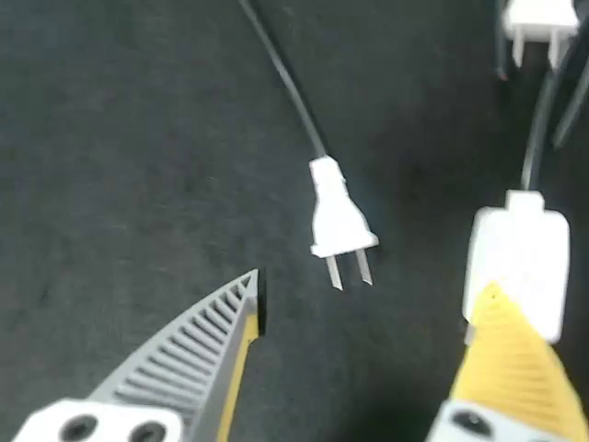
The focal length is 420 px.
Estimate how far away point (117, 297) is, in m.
0.19
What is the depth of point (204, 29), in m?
0.17
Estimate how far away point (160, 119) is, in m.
0.18
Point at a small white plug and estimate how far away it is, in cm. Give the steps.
Location: (340, 226)
Opposite edges: (314, 237), (361, 211)
Size in pixels = sqrt((361 - 314)^2 + (237 - 211)^2) = 54 px
True size ≈ 2.1 cm
Depth = focal length * true size / size in pixels = 420 * 2.1 / 54 = 16.3 cm
